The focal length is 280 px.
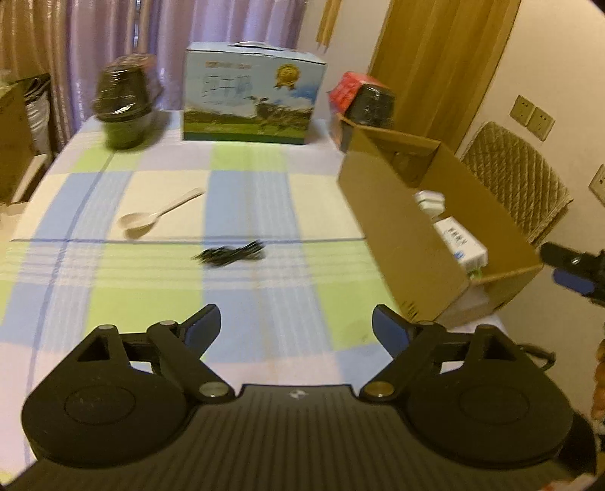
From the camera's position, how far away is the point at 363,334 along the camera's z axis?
0.328m

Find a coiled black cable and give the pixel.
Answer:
(231, 255)

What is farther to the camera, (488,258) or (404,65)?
(404,65)

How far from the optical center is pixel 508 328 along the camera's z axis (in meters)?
0.754

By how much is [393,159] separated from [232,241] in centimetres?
34.5

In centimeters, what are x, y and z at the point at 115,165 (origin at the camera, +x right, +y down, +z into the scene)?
(-34.8, -14.3, 44.2)

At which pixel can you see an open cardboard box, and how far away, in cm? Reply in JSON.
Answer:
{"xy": [408, 242], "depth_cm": 33.8}

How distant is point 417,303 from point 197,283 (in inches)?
10.78

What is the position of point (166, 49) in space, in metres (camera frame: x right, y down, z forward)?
(-0.653, -0.952, 1.053)

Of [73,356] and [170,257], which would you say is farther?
[170,257]

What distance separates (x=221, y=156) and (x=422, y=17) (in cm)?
67.4

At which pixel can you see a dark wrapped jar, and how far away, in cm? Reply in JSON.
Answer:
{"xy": [125, 102], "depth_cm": 39.5}

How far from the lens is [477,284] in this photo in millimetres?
247

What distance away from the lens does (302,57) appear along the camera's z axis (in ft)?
1.560

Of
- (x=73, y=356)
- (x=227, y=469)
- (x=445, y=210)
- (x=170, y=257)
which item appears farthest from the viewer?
(x=445, y=210)

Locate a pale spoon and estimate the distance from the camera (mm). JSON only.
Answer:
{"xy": [155, 215], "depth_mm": 383}

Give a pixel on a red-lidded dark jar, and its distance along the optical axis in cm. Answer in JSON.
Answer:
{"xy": [371, 98], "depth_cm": 52.4}

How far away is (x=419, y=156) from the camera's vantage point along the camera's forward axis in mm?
523

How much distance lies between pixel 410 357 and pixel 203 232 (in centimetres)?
35.8

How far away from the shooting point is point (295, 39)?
1172 millimetres

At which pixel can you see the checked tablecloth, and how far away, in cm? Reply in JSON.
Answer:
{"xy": [265, 181], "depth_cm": 49.5}

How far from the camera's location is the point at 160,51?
104.3 cm

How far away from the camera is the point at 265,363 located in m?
0.280
